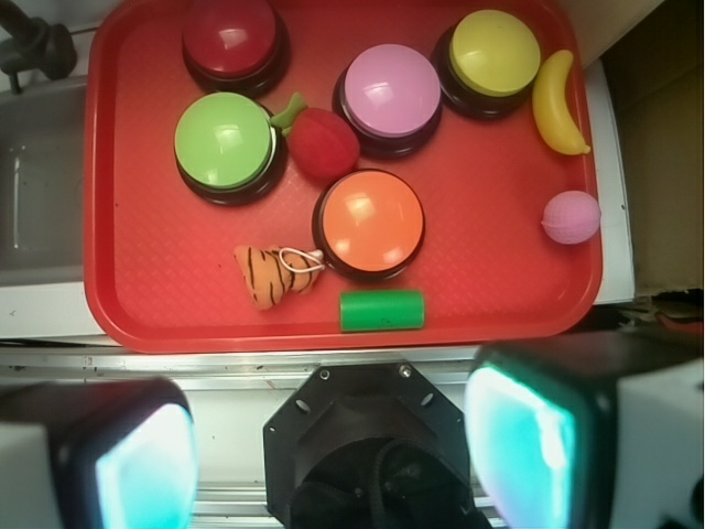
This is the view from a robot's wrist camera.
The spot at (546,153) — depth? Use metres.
About 0.304 metres
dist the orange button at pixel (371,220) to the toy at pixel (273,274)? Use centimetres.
About 7.8 centimetres
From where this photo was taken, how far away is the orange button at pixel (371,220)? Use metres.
About 0.258 metres
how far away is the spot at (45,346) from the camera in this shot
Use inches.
About 11.2 inches
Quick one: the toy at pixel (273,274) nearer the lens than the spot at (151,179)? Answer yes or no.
Yes
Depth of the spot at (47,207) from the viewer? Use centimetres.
About 29.5 centimetres
